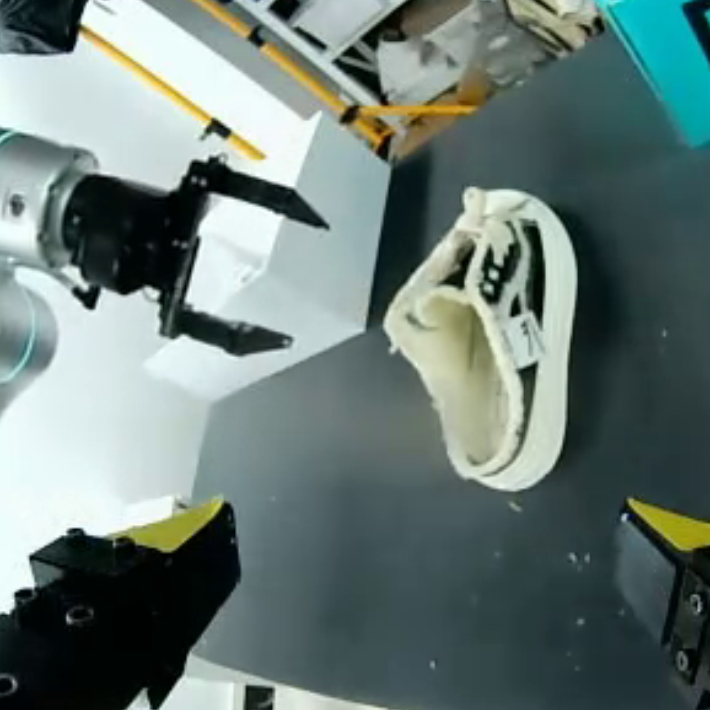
From which side should air be blown at the shoe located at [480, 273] to move it away from the photo's middle, right or left?
(1) left (2) right
1
To put the shoe at the image centre by turning the camera, should the camera turn left or right?
(1) right (2) left
1
